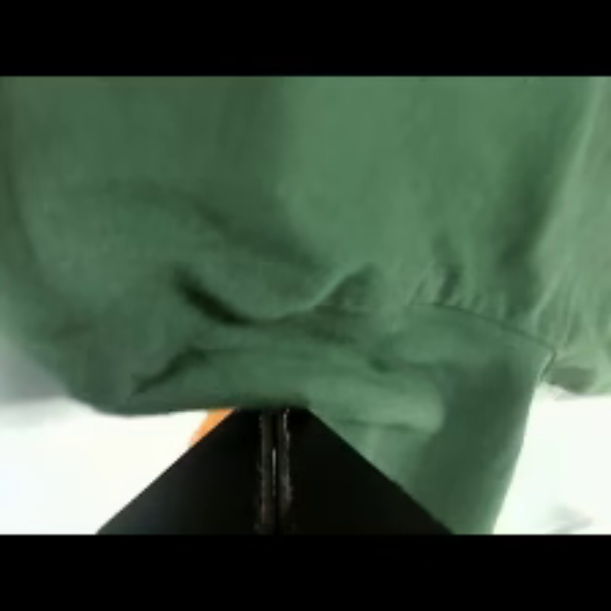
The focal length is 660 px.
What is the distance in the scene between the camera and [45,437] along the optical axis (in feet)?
0.480

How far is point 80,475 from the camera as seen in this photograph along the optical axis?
15.9cm

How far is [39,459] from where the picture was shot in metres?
0.149

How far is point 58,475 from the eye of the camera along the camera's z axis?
155mm

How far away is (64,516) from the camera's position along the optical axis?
164mm

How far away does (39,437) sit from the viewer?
146mm

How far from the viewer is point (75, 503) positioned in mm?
163
